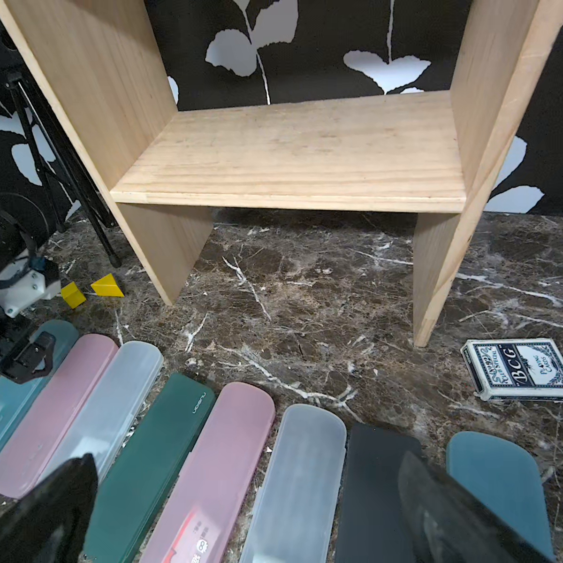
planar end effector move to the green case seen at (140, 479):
left: 4.7 in, down: 10.0 in
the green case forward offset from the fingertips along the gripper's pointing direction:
6.6 in
